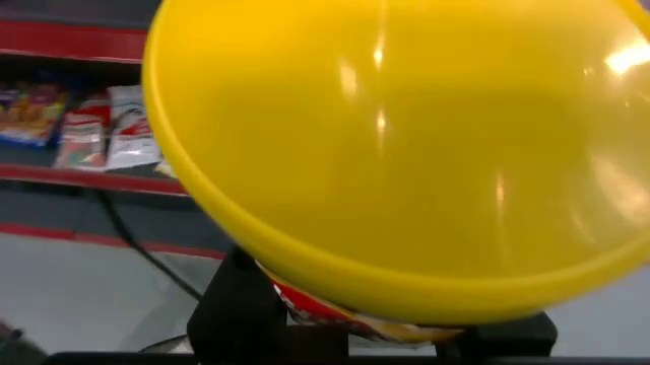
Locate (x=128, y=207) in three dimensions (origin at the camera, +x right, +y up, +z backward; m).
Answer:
(-0.709, -0.082, -1.198)

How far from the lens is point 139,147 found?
0.811 m

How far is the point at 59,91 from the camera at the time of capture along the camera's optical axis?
89.9cm

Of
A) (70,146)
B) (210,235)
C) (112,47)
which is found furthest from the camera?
(210,235)

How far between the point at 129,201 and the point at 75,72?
0.466 meters

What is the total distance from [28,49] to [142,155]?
1.232ft

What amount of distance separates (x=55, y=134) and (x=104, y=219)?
427mm

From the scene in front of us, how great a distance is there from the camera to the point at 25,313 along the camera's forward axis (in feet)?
3.677

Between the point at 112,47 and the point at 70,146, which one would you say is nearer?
the point at 112,47

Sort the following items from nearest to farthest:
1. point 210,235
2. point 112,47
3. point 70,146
point 112,47 < point 70,146 < point 210,235

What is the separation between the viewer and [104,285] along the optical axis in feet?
3.752

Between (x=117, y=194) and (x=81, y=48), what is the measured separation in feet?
3.003

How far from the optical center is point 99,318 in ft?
3.618

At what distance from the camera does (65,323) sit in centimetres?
110.2

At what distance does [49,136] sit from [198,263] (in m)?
0.579

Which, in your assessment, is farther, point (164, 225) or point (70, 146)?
point (164, 225)

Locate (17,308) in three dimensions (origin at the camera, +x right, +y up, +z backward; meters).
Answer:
(-1.037, -0.416, -1.128)

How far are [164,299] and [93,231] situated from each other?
0.350 m

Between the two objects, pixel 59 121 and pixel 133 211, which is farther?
pixel 133 211

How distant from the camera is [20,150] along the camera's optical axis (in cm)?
85.0

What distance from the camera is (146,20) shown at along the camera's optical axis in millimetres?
419

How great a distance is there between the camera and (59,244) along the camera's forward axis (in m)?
1.208

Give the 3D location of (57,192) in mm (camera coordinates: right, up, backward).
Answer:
(-995, -27, -1234)
